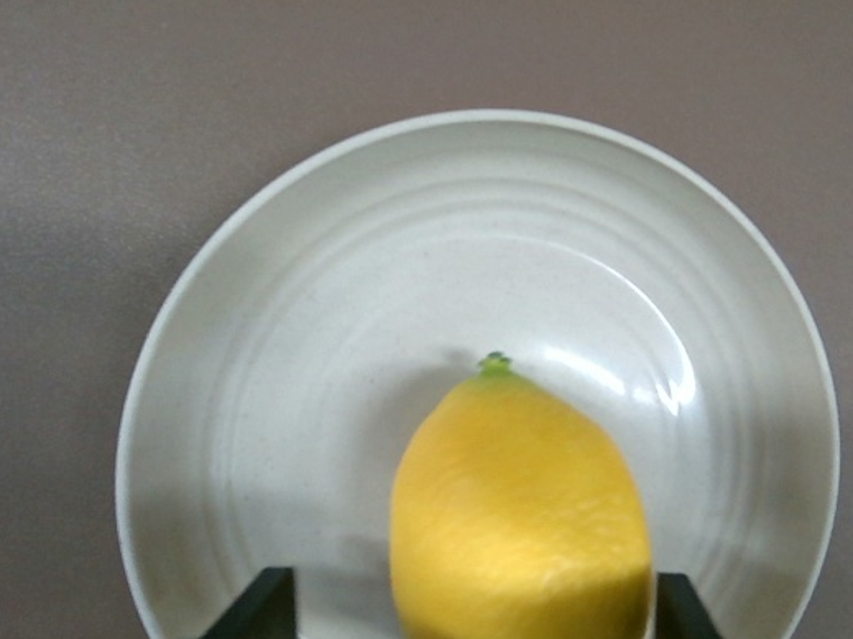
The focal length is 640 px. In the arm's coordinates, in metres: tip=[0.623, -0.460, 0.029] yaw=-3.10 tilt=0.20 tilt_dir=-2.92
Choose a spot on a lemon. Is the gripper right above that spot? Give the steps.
Lemon: pixel (523, 575)
Going straight down, the gripper lands at: (476, 605)
Gap right in the picture ≈ 0.005 m
Gap up in the picture ≈ 0.022 m
Picture right, in the arm's axes = (cos(yaw), sin(yaw)) = (cos(-3.10), sin(-3.10)) = (-0.999, -0.042)
Picture up, in the arm's axes = (-sin(yaw), cos(yaw)) = (0.042, -0.999)
Move = gap right · picture right + gap up · picture up = 0.005 · (-0.999, -0.042) + 0.022 · (0.042, -0.999) = (-0.004, -0.022) m
New position = tip + move = (0.623, -0.460) + (-0.004, -0.022) = (0.619, -0.482) m
Distance to move = √((-0.004)² + (-0.022)²) = 0.022 m
Lined up (within 0.02 m)? 0.022 ≥ 0.02, so no
